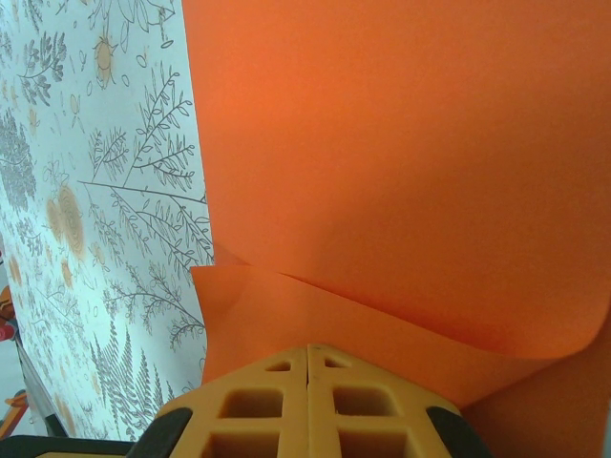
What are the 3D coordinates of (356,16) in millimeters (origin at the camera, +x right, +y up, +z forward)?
(9, 37, 66)

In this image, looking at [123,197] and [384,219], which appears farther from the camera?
[123,197]

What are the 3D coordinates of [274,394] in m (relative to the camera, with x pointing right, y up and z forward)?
(-0.006, -0.032, 0.072)

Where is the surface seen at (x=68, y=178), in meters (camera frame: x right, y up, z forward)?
(-0.137, 0.028, 0.215)

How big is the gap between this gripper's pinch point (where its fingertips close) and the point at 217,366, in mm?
46

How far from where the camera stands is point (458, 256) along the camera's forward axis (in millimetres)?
62

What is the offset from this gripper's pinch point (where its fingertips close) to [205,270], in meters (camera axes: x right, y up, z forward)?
(-0.032, 0.021, 0.022)

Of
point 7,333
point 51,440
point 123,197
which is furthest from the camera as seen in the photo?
point 7,333

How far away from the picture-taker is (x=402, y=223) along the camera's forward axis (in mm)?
68

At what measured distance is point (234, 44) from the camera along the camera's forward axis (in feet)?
0.29

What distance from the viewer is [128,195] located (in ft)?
0.52

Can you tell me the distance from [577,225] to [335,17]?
0.05 meters

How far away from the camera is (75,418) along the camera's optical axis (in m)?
0.35

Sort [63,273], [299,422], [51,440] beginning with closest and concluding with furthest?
1. [299,422]
2. [51,440]
3. [63,273]

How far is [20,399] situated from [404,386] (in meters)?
0.77

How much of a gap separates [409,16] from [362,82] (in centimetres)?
1.3

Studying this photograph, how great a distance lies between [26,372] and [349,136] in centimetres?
70.7

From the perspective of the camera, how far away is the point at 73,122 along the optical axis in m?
0.19

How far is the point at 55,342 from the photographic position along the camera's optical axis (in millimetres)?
348

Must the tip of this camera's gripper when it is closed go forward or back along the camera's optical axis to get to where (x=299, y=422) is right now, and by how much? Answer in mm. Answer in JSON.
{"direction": "back", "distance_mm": 33}

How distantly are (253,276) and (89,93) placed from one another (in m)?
0.13

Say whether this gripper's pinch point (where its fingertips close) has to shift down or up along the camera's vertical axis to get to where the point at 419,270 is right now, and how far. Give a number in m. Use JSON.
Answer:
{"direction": "up", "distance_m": 0.027}

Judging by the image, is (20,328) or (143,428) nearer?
(143,428)

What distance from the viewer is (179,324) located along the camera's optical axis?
147mm

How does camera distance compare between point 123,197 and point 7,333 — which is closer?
point 123,197

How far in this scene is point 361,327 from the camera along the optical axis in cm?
7.9
